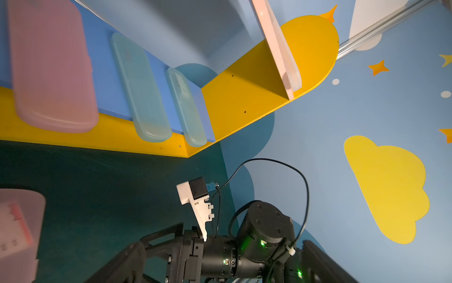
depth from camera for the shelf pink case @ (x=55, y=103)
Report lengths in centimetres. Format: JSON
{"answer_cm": 18.9}
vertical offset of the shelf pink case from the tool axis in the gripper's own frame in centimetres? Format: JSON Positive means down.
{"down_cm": -5.3}
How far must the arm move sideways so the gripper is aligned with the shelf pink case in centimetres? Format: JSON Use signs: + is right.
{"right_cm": -20.0}
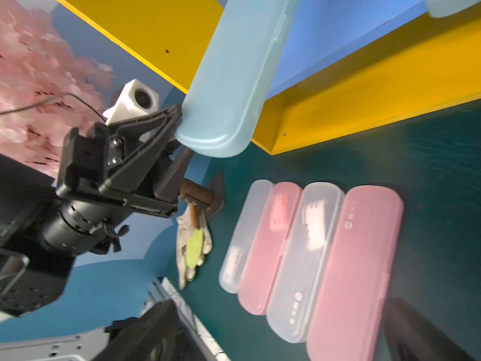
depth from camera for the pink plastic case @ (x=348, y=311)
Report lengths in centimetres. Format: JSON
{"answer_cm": 26.5}
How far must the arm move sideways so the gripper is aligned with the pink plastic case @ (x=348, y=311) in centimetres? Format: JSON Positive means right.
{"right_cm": 8.6}
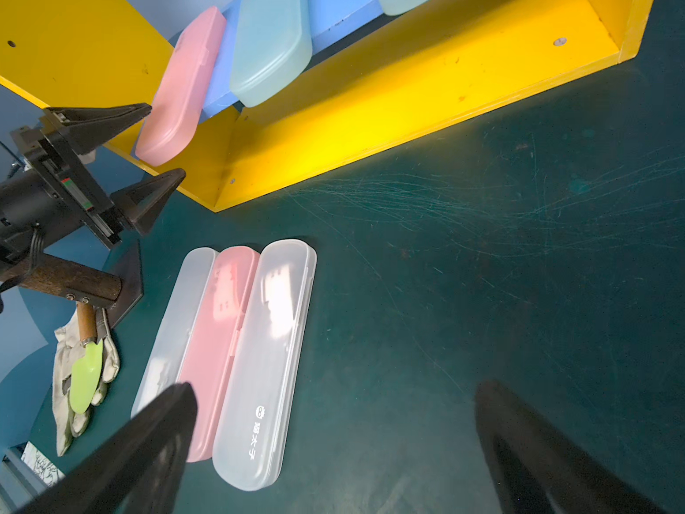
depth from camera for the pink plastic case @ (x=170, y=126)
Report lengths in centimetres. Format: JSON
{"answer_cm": 29.1}
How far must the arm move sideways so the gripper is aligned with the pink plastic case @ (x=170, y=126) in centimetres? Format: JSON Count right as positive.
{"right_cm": -15.7}
